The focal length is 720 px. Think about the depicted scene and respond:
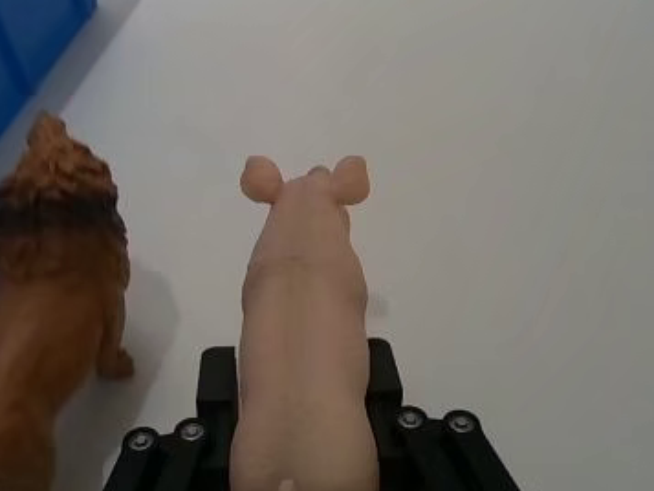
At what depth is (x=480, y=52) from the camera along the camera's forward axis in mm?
280

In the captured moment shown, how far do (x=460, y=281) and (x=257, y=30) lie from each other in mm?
135

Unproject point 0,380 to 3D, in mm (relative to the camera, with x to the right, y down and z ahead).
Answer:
(-70, 29, 153)

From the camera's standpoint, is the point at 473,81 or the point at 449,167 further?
the point at 473,81

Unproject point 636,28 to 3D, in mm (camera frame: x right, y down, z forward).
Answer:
(122, -86, 286)

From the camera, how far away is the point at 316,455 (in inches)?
5.53

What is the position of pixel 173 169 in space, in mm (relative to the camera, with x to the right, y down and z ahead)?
(-54, -26, 247)

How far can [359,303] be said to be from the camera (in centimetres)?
16.5

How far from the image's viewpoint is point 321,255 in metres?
0.17

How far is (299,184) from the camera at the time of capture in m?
0.18

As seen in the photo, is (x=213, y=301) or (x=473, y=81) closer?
(x=213, y=301)

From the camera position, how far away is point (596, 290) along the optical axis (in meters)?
0.22

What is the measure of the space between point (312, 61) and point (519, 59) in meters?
0.08

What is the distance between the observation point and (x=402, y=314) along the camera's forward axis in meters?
0.22

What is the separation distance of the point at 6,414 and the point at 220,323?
0.08 metres

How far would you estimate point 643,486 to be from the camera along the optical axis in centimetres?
19.3

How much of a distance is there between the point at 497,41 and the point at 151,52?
0.14 meters

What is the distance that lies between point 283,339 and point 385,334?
0.220 ft

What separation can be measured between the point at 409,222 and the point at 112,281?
0.336 feet

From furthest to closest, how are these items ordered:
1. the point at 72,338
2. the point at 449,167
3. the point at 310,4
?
the point at 310,4, the point at 449,167, the point at 72,338

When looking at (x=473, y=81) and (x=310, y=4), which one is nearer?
(x=473, y=81)

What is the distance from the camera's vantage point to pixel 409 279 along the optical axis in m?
0.23

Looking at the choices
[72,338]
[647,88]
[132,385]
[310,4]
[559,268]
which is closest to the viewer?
[72,338]
